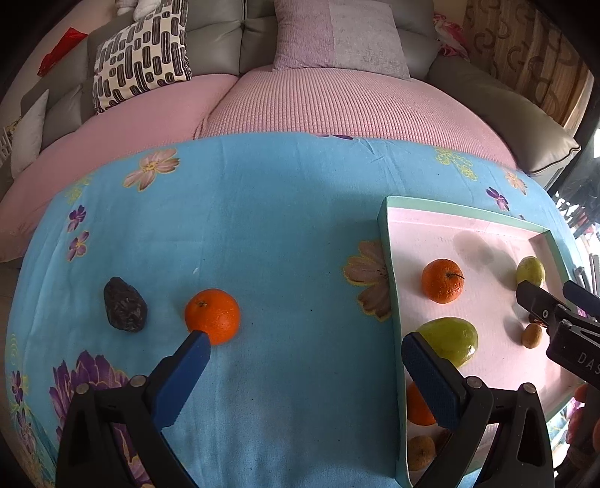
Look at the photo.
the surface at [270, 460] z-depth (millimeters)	111
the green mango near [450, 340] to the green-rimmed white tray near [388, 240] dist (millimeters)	86
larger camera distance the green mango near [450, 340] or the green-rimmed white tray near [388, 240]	green-rimmed white tray
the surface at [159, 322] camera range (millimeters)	154
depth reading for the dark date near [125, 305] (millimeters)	135
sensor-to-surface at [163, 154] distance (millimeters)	251
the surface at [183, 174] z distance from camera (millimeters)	231
